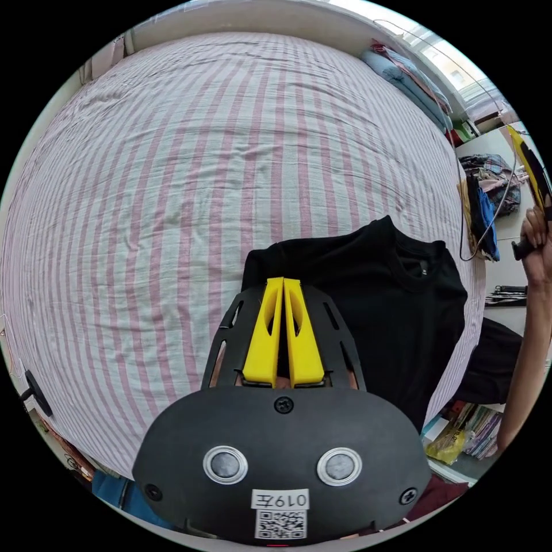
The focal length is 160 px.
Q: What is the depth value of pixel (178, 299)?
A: Somewhere near 0.172 m.
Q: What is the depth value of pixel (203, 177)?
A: Somewhere near 0.178 m.
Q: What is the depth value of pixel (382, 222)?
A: Somewhere near 0.211 m.
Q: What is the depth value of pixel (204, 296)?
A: Somewhere near 0.180 m.
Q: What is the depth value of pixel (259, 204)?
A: Somewhere near 0.196 m.
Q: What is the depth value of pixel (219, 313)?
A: Somewhere near 0.184 m.
